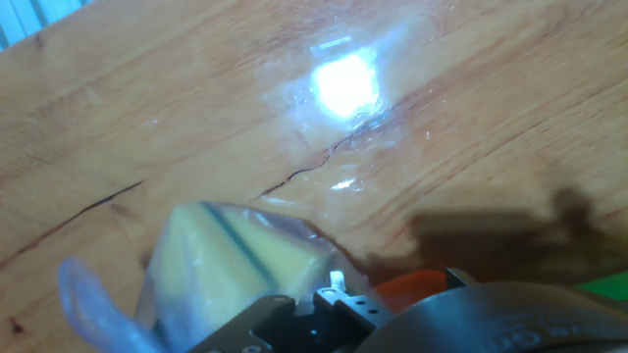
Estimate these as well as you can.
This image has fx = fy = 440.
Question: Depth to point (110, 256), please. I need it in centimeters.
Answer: 42.1 centimeters

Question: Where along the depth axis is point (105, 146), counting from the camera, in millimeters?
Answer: 413 millimeters

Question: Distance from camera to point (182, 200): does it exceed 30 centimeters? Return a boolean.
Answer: True

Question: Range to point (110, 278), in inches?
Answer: 16.6 inches

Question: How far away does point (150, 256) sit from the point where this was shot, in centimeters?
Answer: 41.7 centimeters

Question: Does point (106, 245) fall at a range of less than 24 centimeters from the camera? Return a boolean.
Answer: False

